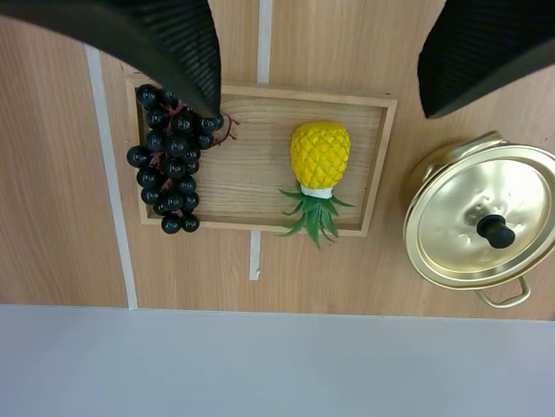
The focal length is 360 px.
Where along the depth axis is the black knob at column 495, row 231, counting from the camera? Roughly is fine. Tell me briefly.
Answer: Roughly 34 cm from the viewpoint.
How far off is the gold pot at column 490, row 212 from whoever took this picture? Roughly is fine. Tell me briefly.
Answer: Around 35 cm.
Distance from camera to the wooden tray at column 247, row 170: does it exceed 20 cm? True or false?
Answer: True
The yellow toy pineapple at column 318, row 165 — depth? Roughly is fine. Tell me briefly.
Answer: 33 cm from the camera.
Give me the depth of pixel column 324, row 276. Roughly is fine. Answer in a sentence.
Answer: It's 48 cm away.
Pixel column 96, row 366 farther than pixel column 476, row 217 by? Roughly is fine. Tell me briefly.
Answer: Around 6 cm, I think.
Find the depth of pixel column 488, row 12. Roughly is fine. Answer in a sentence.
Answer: I'd say 8 cm.
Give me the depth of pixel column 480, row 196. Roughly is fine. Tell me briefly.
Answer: 34 cm or so.
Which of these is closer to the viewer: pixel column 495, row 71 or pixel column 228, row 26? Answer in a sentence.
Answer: Pixel column 495, row 71 sits closer.
